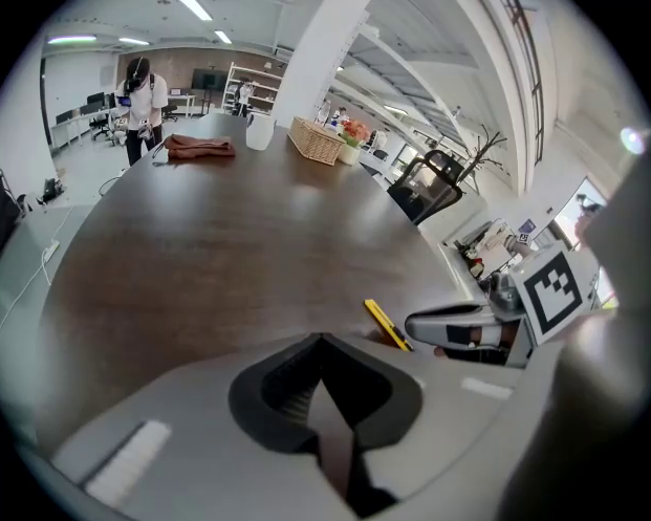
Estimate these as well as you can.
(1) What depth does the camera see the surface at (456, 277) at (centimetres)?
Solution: 239.7 cm
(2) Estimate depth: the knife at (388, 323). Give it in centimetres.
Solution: 19.9 cm
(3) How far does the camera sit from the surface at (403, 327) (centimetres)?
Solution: 21.2 cm
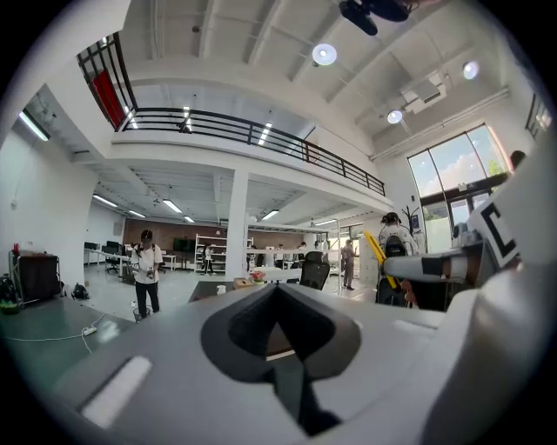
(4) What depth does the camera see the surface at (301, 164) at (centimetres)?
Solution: 216.5 cm
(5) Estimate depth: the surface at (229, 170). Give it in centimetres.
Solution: 178.9 cm
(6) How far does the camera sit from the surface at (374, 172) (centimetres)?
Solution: 422.4 cm
